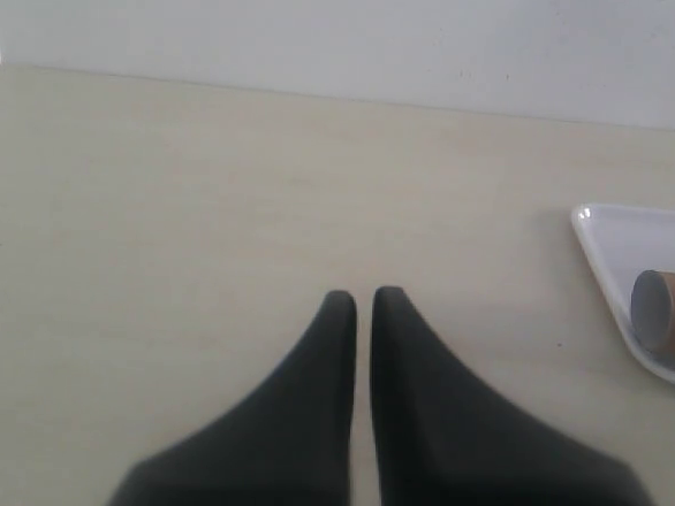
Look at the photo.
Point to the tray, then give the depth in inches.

(608, 252), 18 inches

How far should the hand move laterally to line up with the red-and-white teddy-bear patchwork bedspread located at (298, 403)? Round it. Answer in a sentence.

No red-and-white teddy-bear patchwork bedspread in view, so I can't say.

